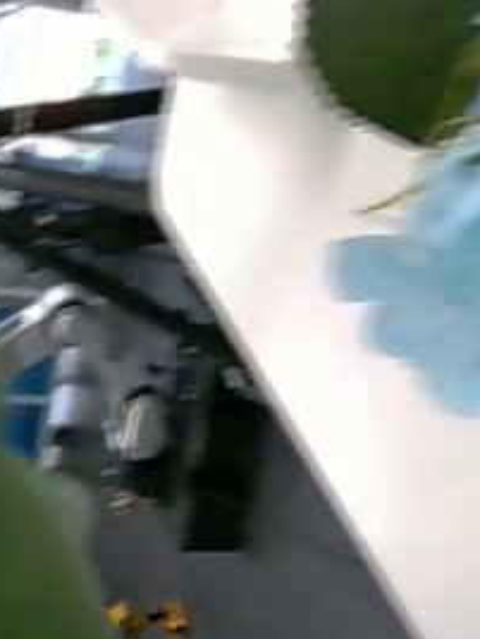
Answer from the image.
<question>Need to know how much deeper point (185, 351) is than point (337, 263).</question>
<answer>2427 millimetres</answer>
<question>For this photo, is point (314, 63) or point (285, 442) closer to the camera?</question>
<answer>point (314, 63)</answer>
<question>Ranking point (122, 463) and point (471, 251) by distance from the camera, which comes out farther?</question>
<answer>point (122, 463)</answer>
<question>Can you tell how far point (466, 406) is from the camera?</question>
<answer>321 millimetres</answer>
